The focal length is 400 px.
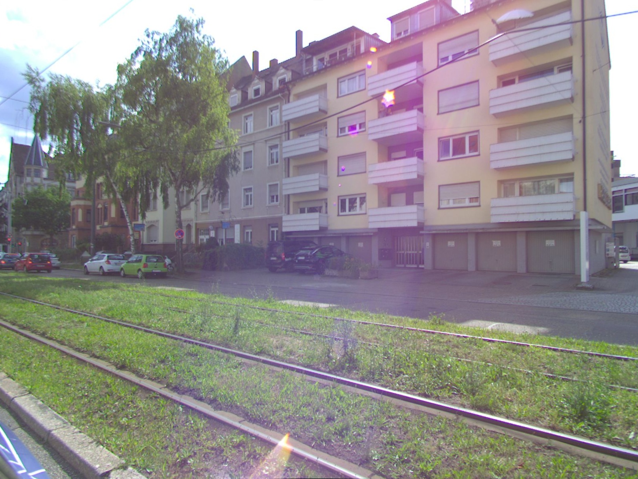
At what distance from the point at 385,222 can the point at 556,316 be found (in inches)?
622

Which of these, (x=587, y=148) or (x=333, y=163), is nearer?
(x=587, y=148)

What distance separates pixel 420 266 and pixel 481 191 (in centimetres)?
640

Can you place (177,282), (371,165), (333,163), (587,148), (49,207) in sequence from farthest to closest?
(49,207) > (333,163) > (371,165) > (177,282) > (587,148)

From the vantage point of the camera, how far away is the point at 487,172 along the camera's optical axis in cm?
2207

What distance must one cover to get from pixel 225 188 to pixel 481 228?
53.5ft

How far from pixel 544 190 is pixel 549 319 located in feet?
47.1

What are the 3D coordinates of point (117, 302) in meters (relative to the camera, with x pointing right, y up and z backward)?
(-5.47, -1.67, -10.86)

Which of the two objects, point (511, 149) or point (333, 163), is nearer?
point (511, 149)

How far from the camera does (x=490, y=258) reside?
72.7 ft

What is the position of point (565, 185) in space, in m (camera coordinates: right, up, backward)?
(12.70, 2.74, -20.47)

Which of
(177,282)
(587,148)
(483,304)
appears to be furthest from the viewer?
(177,282)

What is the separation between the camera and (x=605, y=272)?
65.2 ft

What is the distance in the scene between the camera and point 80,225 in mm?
55706

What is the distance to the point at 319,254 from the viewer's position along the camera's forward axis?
75.3ft

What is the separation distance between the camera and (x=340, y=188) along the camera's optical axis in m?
28.7

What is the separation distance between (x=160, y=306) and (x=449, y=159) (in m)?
18.6

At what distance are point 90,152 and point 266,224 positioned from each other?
13592mm

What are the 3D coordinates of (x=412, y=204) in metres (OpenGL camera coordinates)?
(6.23, 2.25, -26.41)

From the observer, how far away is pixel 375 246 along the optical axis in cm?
2658

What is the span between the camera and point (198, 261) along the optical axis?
32.3 m

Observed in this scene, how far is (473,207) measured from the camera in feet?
73.9

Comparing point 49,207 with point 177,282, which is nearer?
point 177,282
